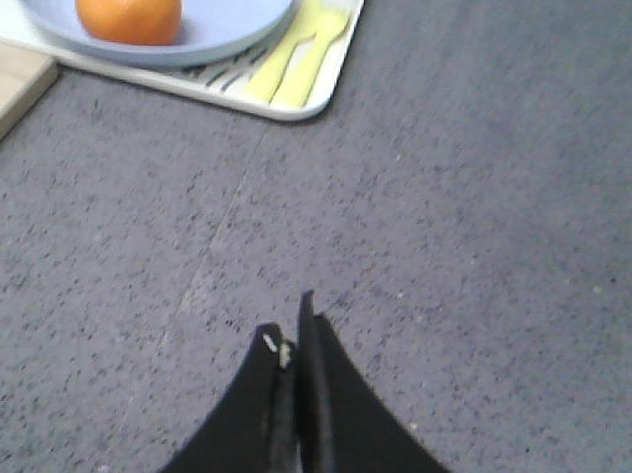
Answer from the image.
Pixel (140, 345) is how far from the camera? about 0.306 meters
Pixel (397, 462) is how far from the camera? about 0.072 meters
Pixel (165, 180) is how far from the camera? about 0.380 meters
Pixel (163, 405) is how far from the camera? about 0.288 meters
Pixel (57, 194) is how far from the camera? about 0.362 meters
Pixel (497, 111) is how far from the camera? about 0.478 meters
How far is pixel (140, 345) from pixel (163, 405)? about 0.034 meters
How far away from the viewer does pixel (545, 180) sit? about 0.433 meters
